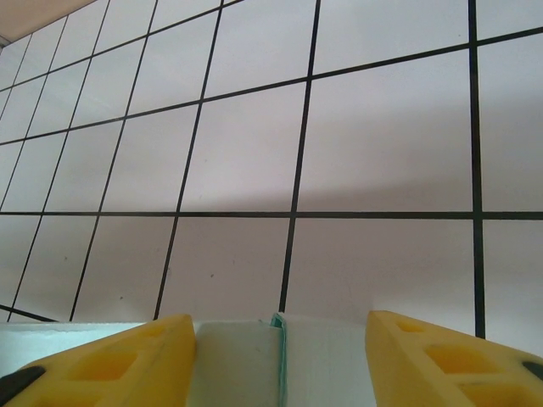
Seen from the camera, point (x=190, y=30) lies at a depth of 32.4 cm.
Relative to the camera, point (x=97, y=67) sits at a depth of 39.4 cm.
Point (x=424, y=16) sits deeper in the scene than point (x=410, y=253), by 3.5 cm.
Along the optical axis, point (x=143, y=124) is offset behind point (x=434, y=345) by 24.6 cm.
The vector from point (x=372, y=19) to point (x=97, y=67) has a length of 32.5 cm.
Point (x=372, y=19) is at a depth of 22.5 cm.
